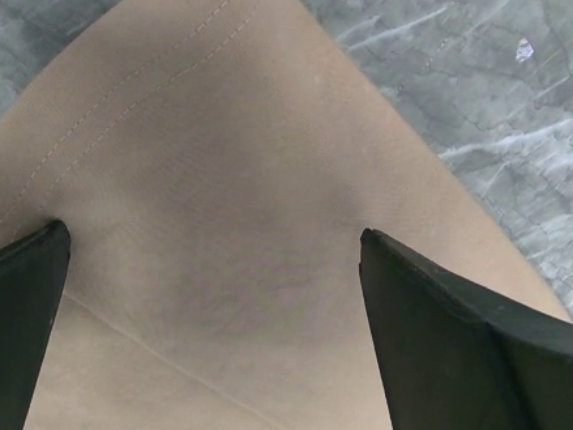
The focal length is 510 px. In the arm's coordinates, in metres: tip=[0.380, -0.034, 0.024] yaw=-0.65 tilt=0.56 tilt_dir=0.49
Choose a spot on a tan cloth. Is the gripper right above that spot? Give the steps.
Tan cloth: pixel (214, 154)
Going straight down, the gripper lands at: (204, 222)
Gap right in the image ≈ 0.004 m
Gap up in the image ≈ 0.022 m
Image right, in the arm's axes = (cos(yaw), sin(yaw)) = (cos(-0.65), sin(-0.65)) = (0.796, -0.605)
Image up, in the arm's axes = (-sin(yaw), cos(yaw)) = (0.605, 0.796)
Move = gap right * image right + gap up * image up = 0.004 * (0.796, -0.605) + 0.022 * (0.605, 0.796) = (0.016, 0.015) m
Target = tip + move = (0.380, -0.034) + (0.016, 0.015) = (0.396, -0.019) m
Length of the move = sqrt(0.016^2 + 0.015^2) = 0.022 m
Lined up (within 0.02 m)? 0.022 >= 0.02, so no
